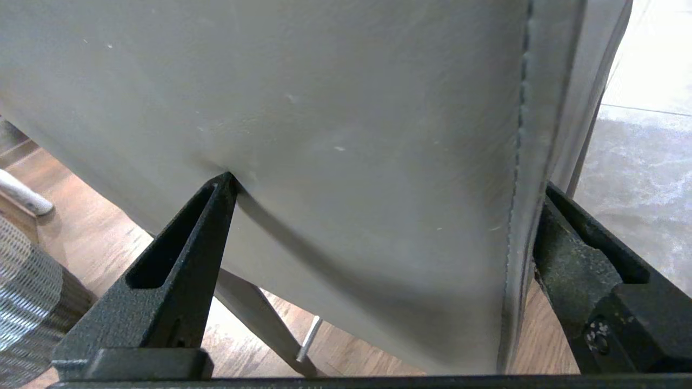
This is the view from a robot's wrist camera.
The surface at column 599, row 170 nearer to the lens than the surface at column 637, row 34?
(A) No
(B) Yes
(B) Yes
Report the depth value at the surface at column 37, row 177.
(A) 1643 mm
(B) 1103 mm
(A) 1643 mm
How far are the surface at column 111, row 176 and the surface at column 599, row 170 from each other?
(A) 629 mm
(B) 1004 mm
(B) 1004 mm
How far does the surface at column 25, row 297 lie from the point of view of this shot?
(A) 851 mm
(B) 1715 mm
(A) 851 mm
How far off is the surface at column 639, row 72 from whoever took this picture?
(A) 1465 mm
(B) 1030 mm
(B) 1030 mm
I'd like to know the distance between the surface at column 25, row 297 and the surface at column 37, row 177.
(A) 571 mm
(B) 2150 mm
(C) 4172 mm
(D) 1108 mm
(D) 1108 mm
